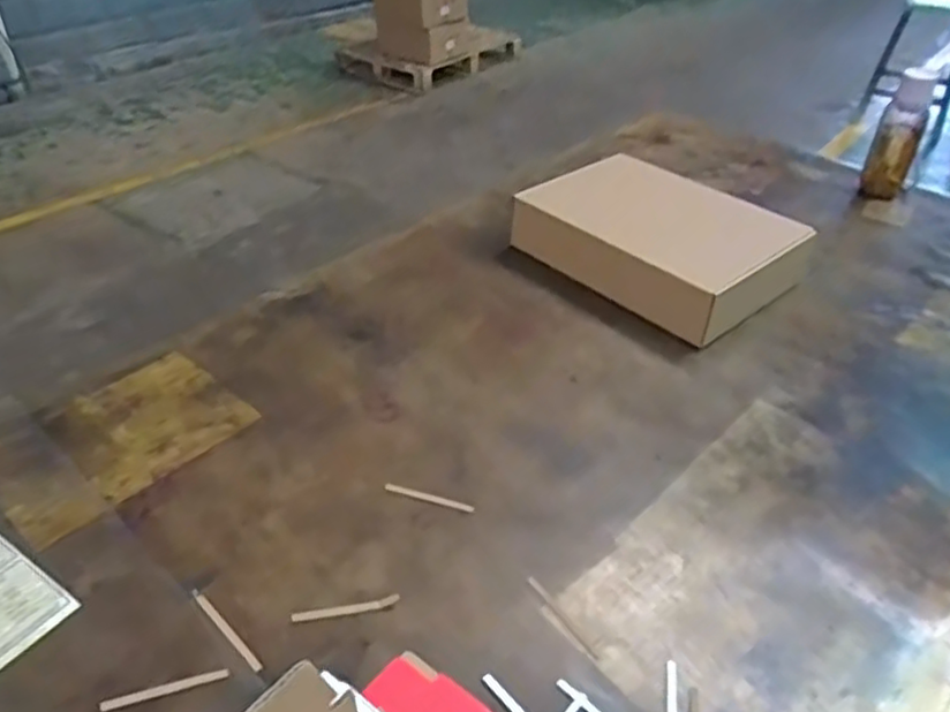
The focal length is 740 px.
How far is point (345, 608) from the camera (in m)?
0.655
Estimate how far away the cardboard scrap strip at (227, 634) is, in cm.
63.9
